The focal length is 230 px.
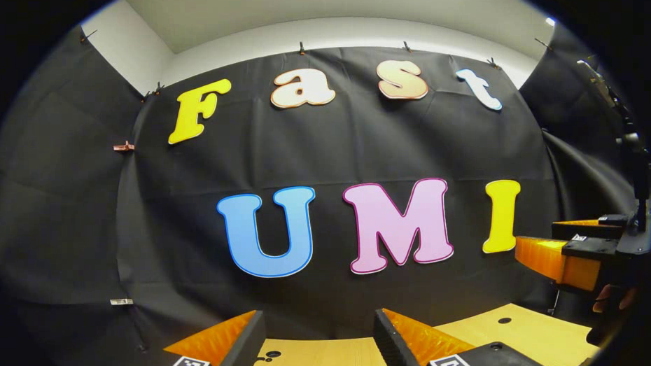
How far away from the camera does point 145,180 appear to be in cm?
72.6

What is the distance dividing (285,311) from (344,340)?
0.270 meters

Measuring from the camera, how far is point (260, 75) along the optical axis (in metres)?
0.846

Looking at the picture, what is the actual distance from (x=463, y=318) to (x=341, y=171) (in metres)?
0.797

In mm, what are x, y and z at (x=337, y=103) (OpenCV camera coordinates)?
(43, -330, 773)

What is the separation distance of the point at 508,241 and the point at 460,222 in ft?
0.872

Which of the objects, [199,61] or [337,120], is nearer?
[337,120]

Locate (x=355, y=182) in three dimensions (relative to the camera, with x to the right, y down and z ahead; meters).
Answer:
(0.096, -0.004, 0.700)

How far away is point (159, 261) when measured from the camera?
0.619m

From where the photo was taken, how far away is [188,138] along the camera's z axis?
2.488 ft

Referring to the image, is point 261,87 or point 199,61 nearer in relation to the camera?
point 261,87

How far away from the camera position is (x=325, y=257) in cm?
65.5

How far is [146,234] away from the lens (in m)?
0.640

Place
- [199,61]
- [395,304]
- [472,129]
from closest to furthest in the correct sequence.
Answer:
[395,304], [472,129], [199,61]

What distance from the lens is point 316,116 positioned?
76.1cm

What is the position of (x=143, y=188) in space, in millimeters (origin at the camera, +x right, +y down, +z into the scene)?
(-756, -8, 713)

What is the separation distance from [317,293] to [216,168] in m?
0.592

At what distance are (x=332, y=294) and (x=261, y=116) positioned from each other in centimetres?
74.7

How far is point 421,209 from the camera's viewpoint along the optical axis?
0.676 metres

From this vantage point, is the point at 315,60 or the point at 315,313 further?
the point at 315,60

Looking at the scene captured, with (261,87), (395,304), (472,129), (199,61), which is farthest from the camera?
(199,61)

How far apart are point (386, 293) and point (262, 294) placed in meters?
0.421

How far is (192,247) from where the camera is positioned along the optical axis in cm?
65.3
